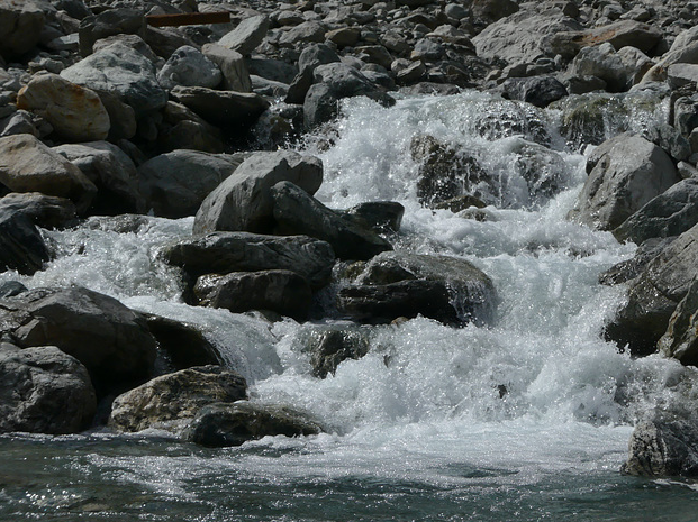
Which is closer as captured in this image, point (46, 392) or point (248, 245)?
point (46, 392)

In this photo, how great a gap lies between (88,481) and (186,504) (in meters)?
0.80

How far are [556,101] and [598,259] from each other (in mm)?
6022

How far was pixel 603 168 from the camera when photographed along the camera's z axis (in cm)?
1440

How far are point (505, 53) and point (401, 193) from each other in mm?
10579

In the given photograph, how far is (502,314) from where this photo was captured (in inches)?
449

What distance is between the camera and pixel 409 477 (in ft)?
21.5

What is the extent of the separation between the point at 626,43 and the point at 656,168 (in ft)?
30.2

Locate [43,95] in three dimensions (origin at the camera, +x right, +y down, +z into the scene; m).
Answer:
(-4.51, -2.44, 15.14)

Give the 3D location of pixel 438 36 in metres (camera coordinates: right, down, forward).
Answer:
(2.28, -5.70, 26.03)

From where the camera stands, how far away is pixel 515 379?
9214 millimetres

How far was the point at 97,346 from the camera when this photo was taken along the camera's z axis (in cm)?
869

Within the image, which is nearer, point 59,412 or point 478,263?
point 59,412

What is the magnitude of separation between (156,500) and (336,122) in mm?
12814

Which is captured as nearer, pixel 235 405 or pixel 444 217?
pixel 235 405

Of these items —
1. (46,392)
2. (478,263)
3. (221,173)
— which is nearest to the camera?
(46,392)

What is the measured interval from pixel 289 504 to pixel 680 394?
4475 millimetres

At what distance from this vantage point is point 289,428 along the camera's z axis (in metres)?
7.79

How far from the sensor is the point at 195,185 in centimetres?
1498

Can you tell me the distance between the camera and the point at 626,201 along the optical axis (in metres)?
13.8

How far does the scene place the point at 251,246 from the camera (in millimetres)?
11373

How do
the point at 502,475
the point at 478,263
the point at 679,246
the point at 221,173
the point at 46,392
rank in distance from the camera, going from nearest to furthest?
the point at 502,475 < the point at 46,392 < the point at 679,246 < the point at 478,263 < the point at 221,173

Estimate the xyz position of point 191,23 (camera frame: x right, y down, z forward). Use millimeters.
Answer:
(-3850, -5831, 25116)
